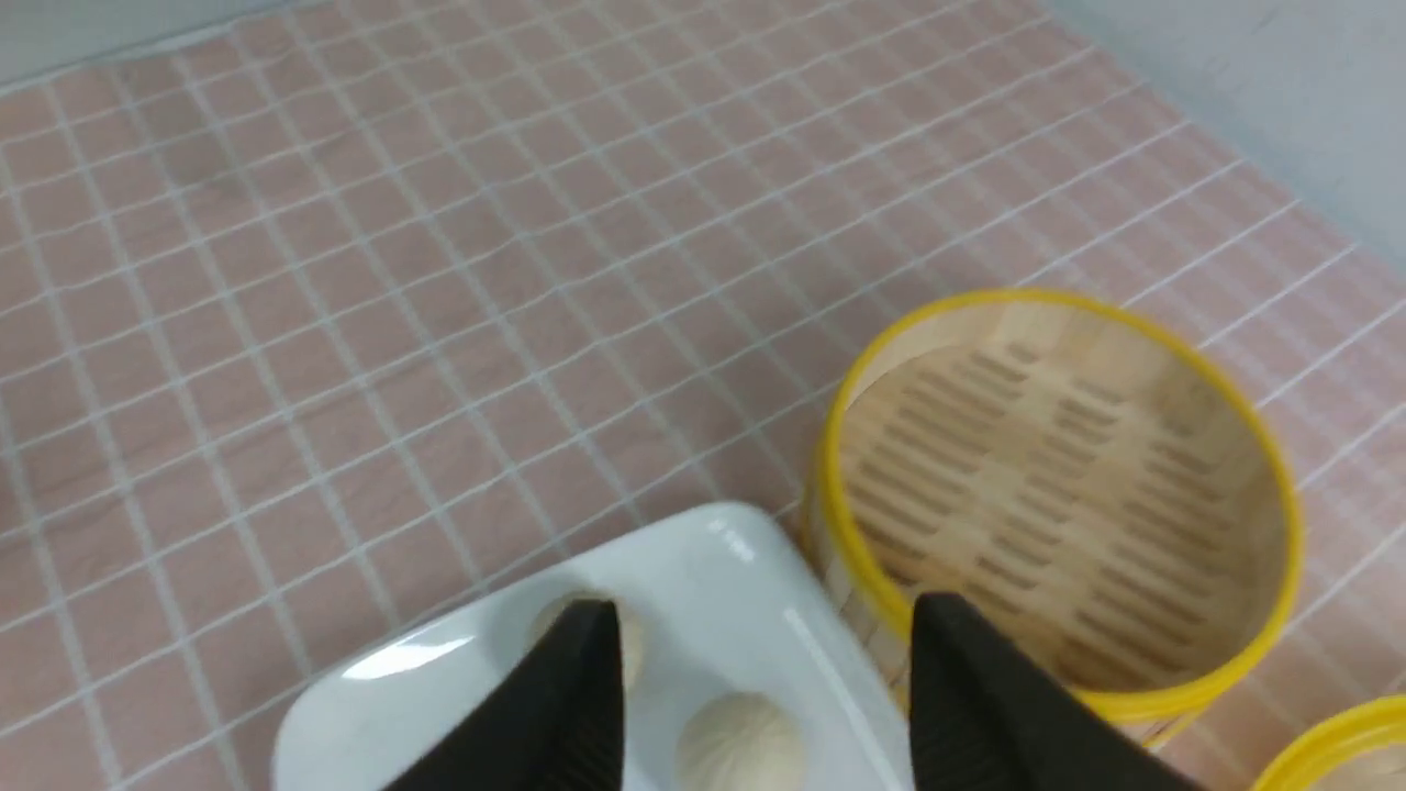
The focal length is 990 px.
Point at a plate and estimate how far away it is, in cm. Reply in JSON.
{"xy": [680, 561], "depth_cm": 49.8}
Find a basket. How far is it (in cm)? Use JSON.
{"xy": [1053, 483], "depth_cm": 52.4}
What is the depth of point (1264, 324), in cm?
64.7
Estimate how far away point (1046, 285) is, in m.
0.658
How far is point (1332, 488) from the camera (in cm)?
56.8
